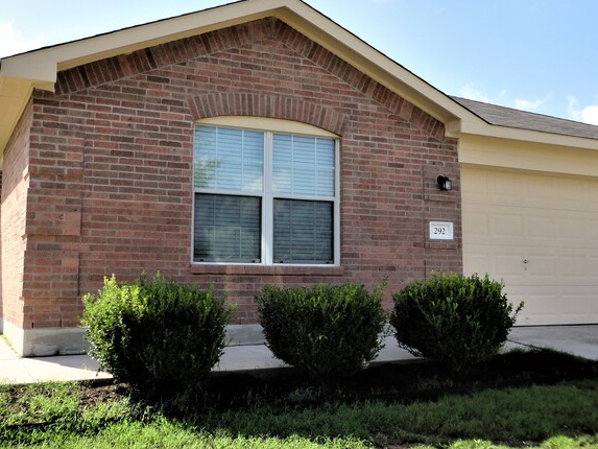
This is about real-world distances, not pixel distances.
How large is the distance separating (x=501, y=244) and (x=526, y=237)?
0.57 metres

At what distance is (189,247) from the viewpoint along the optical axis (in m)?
7.84

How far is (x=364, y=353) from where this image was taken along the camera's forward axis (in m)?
6.26

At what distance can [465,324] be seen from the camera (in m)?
6.60

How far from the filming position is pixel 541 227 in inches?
414

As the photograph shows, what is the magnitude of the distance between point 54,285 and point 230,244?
2.19m

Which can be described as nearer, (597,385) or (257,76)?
(597,385)

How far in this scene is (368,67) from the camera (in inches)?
356

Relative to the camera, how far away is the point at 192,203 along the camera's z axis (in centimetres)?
795

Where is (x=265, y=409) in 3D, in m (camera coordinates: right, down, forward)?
(-0.28, 1.55, 5.29)

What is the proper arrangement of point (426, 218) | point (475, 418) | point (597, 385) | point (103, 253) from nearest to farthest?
1. point (475, 418)
2. point (597, 385)
3. point (103, 253)
4. point (426, 218)

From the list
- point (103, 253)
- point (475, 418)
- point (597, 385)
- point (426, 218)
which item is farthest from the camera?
point (426, 218)

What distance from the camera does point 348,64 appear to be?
9.00 meters

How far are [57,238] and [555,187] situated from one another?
8.01m

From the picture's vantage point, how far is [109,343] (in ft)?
18.0

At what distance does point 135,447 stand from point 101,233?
3.61m

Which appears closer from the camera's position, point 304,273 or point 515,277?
point 304,273

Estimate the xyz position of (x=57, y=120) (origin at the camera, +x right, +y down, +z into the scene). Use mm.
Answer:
(-2821, -1220, 7297)

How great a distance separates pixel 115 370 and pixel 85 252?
90.7 inches

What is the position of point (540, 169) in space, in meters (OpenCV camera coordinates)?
(4.03, -0.92, 10.39)

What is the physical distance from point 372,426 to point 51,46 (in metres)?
5.31

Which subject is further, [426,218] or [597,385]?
[426,218]

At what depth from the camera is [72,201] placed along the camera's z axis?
7293mm
